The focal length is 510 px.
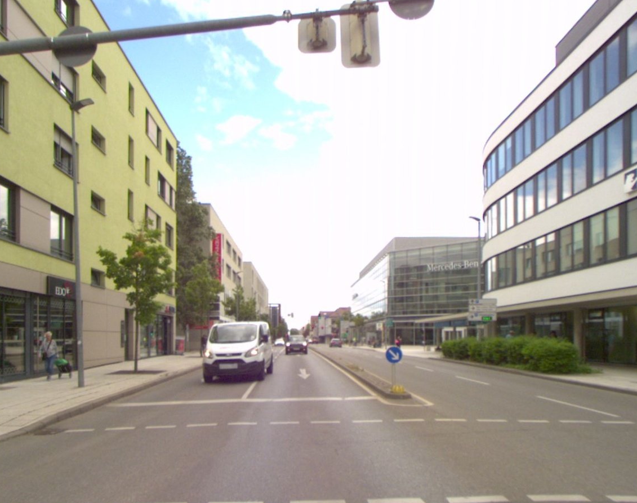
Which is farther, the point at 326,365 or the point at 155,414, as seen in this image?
the point at 326,365

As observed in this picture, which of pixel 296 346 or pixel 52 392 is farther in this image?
pixel 296 346

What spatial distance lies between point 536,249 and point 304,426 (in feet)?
83.9

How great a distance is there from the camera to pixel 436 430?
25.8 feet

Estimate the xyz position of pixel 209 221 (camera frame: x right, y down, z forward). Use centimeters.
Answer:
(-1147, -286, 5295)

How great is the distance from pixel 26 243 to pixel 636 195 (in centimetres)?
2288

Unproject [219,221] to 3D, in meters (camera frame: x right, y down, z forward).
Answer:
(-11.40, -3.10, 57.66)

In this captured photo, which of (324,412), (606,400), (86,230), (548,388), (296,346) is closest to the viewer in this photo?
(324,412)

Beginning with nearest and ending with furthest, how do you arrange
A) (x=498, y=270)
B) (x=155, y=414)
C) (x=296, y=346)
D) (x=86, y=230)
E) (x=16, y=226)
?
(x=155, y=414) → (x=16, y=226) → (x=86, y=230) → (x=498, y=270) → (x=296, y=346)

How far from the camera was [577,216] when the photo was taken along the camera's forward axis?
85.9 feet

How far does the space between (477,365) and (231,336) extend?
13.9 m

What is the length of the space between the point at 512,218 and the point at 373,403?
88.3 feet

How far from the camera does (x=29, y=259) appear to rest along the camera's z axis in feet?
53.5

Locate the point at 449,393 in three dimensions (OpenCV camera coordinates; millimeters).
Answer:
(3244, 3646, 12876)

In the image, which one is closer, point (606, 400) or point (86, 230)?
point (606, 400)

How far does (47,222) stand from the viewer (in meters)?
17.9

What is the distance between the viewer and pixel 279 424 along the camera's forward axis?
889 cm

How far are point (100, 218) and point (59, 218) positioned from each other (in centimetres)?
343

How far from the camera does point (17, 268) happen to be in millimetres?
15525

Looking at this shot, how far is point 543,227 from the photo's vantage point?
29.6 m

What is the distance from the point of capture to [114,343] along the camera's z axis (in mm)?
23539

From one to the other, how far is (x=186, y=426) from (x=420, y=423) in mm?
4125

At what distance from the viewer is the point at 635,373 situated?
64.0 feet
